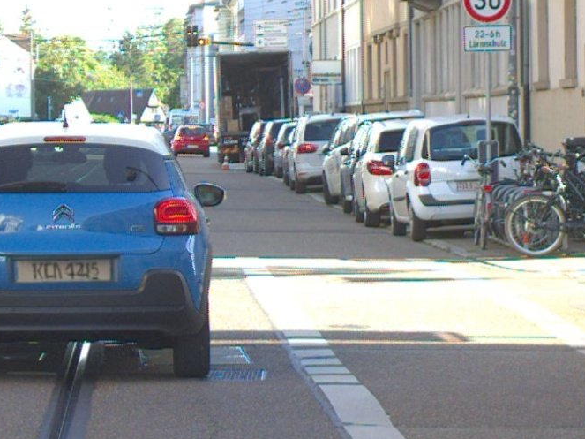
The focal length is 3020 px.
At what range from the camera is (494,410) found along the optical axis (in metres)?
16.0

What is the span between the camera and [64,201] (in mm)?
16668

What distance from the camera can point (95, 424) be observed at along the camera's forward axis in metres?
15.8

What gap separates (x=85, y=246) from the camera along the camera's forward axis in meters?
16.6

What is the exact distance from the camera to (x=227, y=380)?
55.8 feet

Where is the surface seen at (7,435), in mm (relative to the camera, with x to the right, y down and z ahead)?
(-1384, 1037, 14657)

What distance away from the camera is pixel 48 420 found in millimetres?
15402

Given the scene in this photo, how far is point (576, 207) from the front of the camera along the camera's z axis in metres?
32.3

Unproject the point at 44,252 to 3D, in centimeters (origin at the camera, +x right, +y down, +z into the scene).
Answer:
(-136, 18, 1660)

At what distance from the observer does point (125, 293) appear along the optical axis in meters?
16.6

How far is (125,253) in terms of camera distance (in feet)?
54.5

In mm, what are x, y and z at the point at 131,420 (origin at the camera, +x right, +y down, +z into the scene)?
(-824, 1012, 15407)
